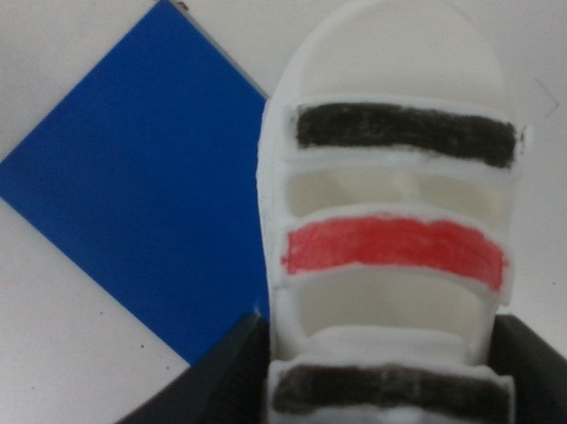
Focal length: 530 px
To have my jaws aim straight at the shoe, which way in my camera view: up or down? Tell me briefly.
It has to go up to point at the shoe.
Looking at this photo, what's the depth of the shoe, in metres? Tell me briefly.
Somewhere near 0.09 m.
